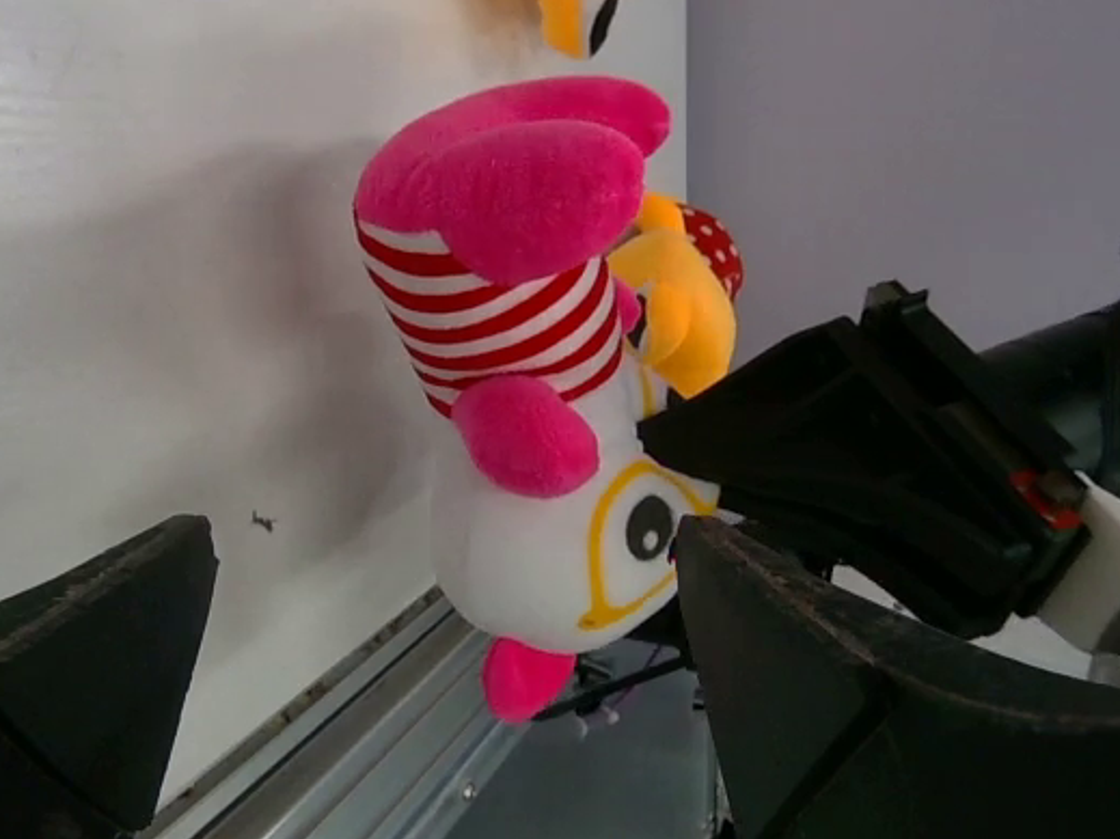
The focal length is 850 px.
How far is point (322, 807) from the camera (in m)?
0.334
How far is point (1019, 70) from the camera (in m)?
0.615
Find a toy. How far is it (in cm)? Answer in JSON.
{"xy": [527, 425], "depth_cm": 21.6}
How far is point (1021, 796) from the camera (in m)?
0.055
